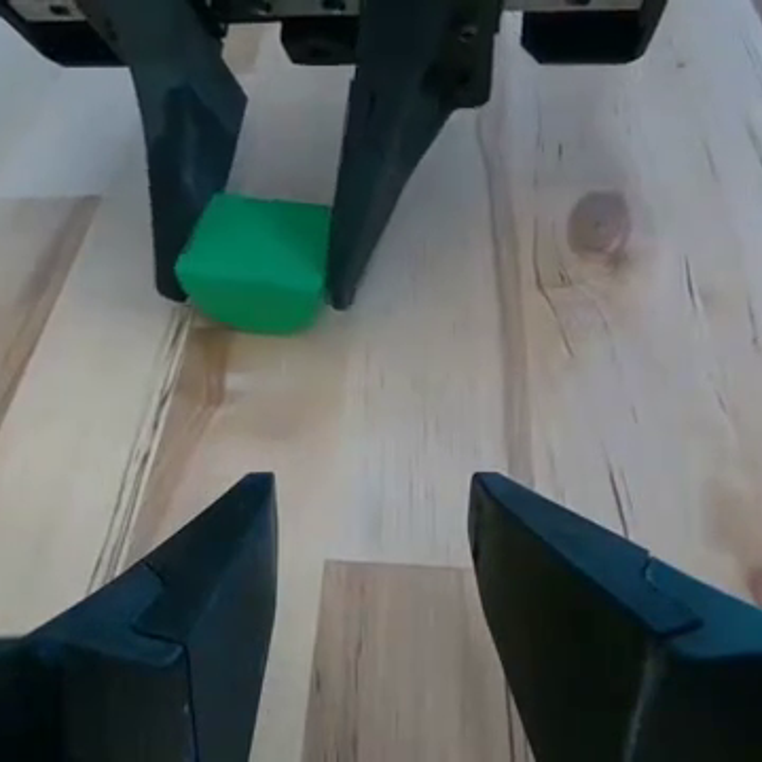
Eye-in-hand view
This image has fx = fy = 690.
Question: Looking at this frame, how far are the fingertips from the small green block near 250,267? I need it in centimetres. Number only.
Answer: 8.1

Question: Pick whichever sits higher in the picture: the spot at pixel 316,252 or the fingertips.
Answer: the spot at pixel 316,252

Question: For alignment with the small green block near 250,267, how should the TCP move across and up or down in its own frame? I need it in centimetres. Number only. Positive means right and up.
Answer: [-2.7, 2.3]

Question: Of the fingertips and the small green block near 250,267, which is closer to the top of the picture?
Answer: the small green block near 250,267

